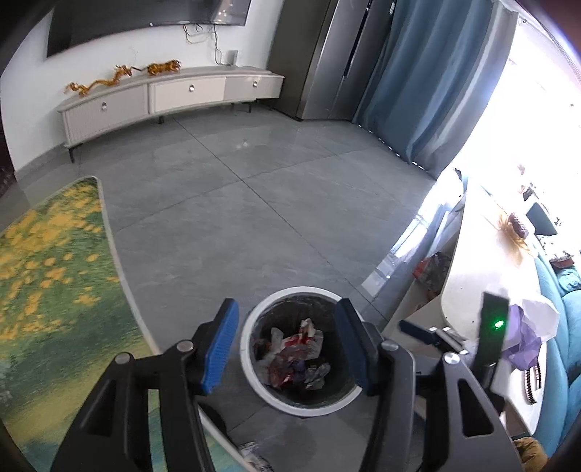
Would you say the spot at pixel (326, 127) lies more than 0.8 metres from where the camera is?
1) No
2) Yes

2)

